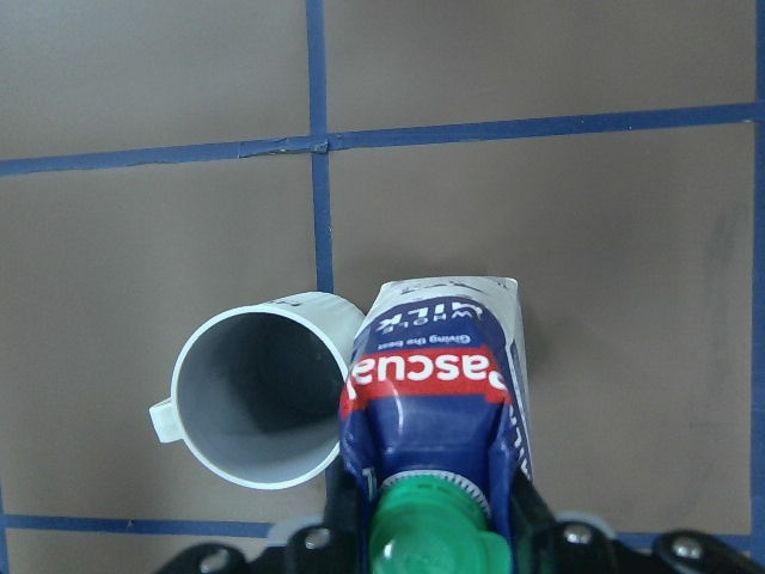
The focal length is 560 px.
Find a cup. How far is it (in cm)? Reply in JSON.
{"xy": [258, 376], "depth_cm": 32.9}
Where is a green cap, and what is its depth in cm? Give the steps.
Pixel: (428, 525)
Opposite edges: (372, 524), (487, 524)
Apparent span = 487 - 372 = 115 px
Actual span ≈ 2.8 cm
Depth = focal length · actual span / apparent span = 560 · 2.8 / 115 = 13.6 cm
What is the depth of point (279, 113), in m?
0.323
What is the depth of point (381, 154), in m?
0.316
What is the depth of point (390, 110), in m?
0.313
